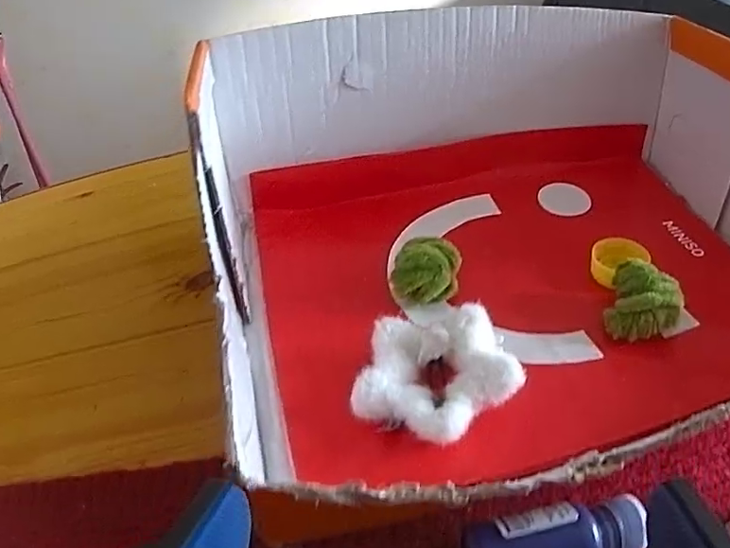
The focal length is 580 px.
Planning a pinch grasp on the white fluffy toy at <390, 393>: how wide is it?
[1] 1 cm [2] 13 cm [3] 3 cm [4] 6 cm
4
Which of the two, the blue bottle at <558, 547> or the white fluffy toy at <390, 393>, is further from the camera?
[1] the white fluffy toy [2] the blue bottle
1
